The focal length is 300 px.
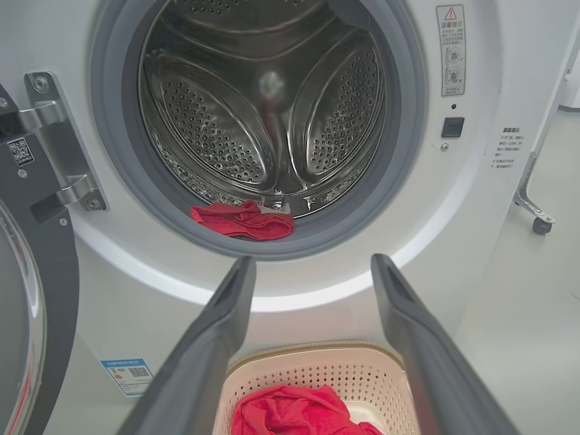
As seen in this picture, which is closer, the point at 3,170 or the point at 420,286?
the point at 3,170

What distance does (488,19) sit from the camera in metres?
0.247

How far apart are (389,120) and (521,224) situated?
3.039ft

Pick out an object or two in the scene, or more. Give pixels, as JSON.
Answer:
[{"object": "steel drum", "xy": [264, 121]}]

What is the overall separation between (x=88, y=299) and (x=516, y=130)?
0.535 meters

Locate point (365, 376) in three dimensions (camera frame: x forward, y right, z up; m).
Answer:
(0.451, 0.120, -0.254)

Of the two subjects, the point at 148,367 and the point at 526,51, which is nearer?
the point at 526,51

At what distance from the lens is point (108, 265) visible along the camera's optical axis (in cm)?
35.4

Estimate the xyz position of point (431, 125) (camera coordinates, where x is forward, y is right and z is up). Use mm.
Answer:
(300, 147, 95)

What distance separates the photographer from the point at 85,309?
39.1 cm

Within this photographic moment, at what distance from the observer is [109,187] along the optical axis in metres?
0.322

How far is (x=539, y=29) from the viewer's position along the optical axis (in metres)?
0.246

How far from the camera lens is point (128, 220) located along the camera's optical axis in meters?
0.340

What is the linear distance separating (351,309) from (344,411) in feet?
0.487

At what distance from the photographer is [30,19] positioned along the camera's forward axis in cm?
23.8

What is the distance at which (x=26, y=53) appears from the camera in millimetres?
249

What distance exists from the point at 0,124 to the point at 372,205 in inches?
13.58

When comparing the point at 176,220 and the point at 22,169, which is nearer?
the point at 22,169
